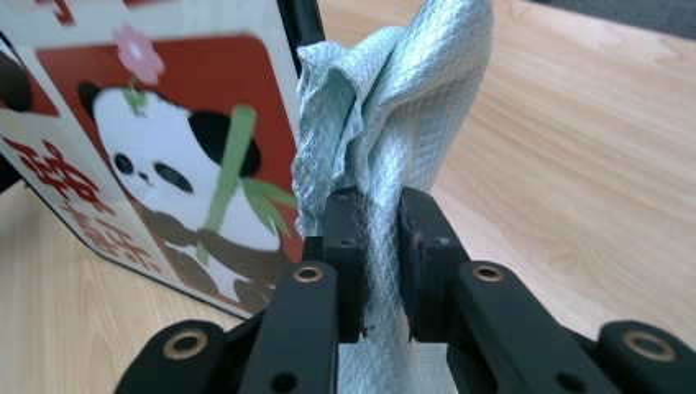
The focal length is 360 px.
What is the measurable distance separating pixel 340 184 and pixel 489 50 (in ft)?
0.180

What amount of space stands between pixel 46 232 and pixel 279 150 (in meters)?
0.424

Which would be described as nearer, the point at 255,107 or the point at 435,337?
the point at 435,337

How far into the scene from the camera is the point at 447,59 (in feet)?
0.290

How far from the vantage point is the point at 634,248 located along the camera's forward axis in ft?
0.616

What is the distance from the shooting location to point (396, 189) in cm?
9.6

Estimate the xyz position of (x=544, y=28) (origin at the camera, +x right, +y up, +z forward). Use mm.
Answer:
(168, 143, 301)

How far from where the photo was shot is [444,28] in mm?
85

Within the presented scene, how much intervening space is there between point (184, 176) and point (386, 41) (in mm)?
105

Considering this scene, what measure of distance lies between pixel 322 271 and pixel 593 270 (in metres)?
0.181

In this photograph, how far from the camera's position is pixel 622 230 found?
0.637ft

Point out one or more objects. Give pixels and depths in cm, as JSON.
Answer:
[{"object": "quilted cloth", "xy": [402, 105], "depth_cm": 9.7}, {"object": "panda board", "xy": [164, 164], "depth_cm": 15.5}]

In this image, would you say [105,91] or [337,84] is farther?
[105,91]

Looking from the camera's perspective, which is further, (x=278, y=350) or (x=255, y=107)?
(x=255, y=107)

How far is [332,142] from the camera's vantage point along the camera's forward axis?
93 mm

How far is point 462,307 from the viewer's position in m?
0.067

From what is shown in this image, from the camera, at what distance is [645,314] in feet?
0.560

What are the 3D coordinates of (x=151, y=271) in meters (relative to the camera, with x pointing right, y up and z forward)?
(-0.150, -0.058, 0.273)
